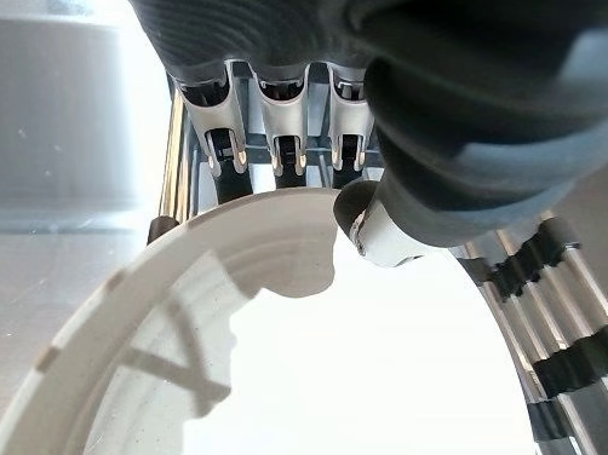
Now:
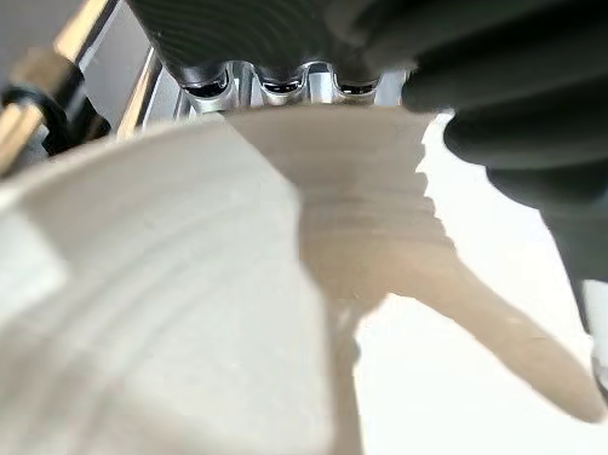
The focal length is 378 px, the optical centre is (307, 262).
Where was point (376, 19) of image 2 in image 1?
on the gripper
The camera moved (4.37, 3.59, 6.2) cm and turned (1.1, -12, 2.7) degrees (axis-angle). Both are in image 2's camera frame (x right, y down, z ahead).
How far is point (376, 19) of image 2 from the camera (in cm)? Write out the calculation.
Match in image 1: it moves with the camera, so can't triangulate
Depth: about 5.5 cm
